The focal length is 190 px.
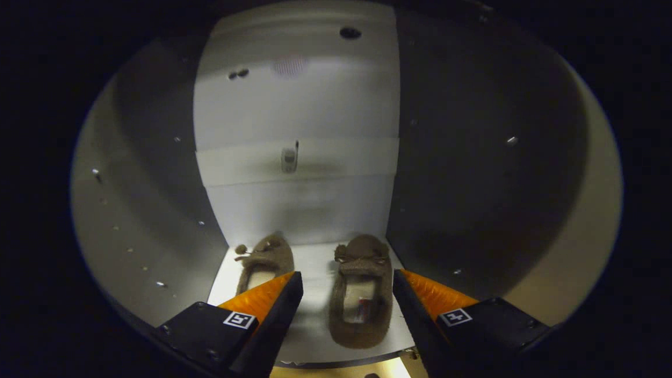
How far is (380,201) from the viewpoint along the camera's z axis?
337 millimetres

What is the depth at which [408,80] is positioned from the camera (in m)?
0.224

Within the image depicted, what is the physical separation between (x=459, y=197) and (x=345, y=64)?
26.2 cm

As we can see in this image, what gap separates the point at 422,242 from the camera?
23.1 cm

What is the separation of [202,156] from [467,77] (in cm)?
38.3

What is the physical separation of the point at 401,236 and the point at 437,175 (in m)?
0.150

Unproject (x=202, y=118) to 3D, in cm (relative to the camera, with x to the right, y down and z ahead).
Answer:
(-22.3, -13.5, 23.6)

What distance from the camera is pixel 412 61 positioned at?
0.650 feet

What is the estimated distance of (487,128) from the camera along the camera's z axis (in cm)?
11.3

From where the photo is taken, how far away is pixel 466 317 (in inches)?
2.09

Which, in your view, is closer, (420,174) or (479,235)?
(479,235)

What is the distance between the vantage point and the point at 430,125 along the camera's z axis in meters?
0.199

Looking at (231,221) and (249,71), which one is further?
(231,221)

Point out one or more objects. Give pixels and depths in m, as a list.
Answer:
- white shoe cabinet (298,113): 0.259 m

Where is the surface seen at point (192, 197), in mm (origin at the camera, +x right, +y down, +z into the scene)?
(-233, 13, 244)

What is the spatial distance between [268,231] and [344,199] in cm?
16.5

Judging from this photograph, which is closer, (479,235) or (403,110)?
(479,235)

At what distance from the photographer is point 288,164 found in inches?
11.46
